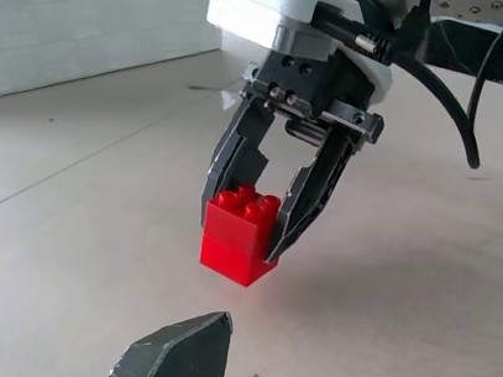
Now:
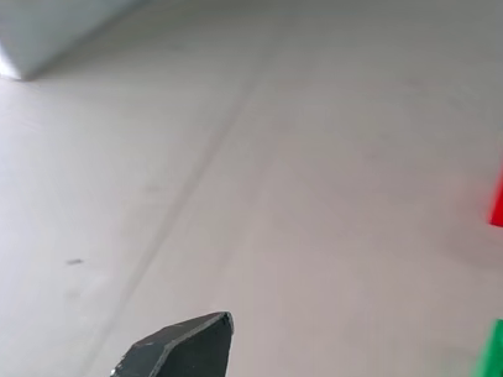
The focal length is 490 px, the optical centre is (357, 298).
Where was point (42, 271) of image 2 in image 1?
out of view
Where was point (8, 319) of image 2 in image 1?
out of view
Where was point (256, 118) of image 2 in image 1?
[76, 186]
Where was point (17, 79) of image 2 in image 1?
out of view
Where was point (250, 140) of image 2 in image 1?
[58, 200]
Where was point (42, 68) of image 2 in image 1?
out of view
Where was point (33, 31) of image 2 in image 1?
out of view
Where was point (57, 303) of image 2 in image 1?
out of view
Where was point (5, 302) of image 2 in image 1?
out of view
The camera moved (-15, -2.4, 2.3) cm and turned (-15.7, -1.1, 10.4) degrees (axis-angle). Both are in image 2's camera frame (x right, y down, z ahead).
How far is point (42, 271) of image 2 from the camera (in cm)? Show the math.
Match in image 1: out of view, so can't triangulate
Depth ≈ 22.8 cm
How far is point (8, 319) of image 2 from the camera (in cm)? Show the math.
Match in image 1: out of view, so can't triangulate
Depth ≈ 21.3 cm
